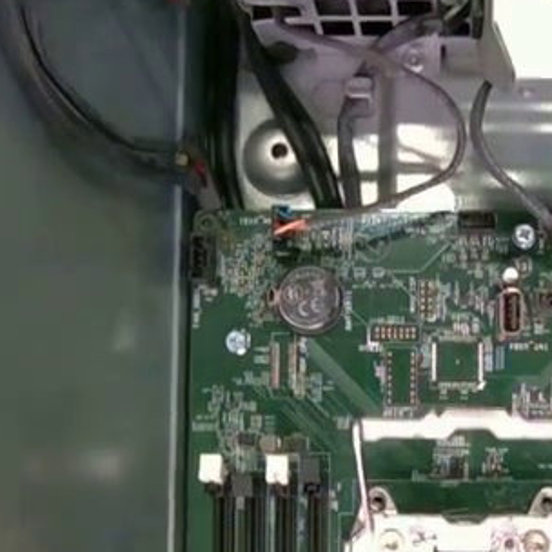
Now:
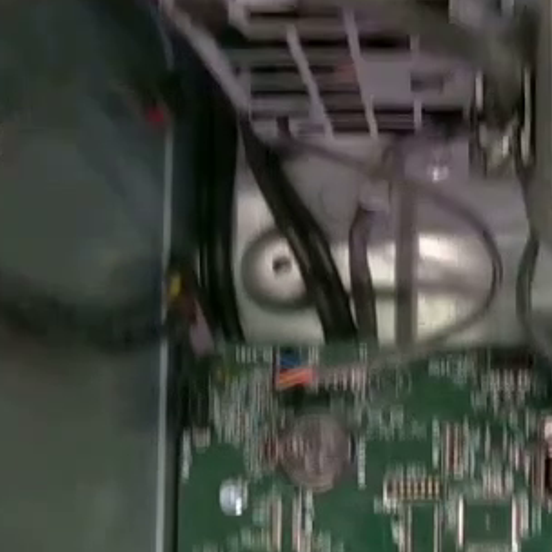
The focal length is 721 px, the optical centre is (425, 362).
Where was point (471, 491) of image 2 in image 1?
[442, 333]
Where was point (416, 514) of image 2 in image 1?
[395, 355]
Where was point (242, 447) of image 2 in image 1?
[245, 300]
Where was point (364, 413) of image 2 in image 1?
[350, 270]
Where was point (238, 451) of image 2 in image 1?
[242, 302]
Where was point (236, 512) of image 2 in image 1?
[240, 352]
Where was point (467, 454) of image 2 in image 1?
[439, 304]
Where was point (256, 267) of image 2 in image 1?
[257, 153]
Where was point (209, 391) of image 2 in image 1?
[216, 253]
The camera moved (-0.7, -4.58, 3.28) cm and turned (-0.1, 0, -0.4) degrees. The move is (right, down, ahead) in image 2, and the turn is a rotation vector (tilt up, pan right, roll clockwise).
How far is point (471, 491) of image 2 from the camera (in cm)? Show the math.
Match in image 1: (442, 333)
Lens distortion: small
Corrected for the turn = (442, 333) rotated by (0.1, 0, 0.4) degrees = (442, 332)
Parallax in y = 332 − 491 = -159 px
Pixels from centre = 332 − 362 = -30 px
Depth = (focal length × move down − pixels from centre × move ahead) / parallax = (721 × (-4.58) − (-30) × 3.28) / (-159) = (-3302.18 − (-98.4)) / (-159) = -3203.78 / (-159) = 20.1 cm
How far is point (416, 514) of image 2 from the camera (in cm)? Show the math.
Match in image 1: (395, 355)
Lens distortion: small
Corrected for the turn = (395, 355) rotated by (0.1, 0, 0.4) degrees = (395, 354)
Parallax in y = 354 − 514 = -160 px
Pixels from centre = 354 − 362 = -8 px
Depth = (focal length × move down − pixels from centre × move ahead) / parallax = (721 × (-4.58) − (-8) × 3.28) / (-160) = (-3302.18 − (-26.24)) / (-160) = -3275.94 / (-160) = 20.5 cm
